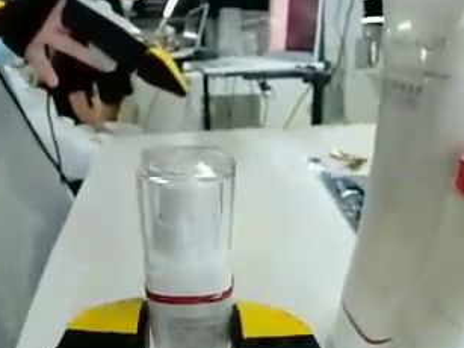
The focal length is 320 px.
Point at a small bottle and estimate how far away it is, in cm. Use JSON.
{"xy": [185, 182], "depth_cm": 9.1}
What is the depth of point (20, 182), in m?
0.29
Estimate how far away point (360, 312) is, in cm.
12.1
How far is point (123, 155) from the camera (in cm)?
50.8
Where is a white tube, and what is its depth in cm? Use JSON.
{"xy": [437, 11], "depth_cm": 7.9}
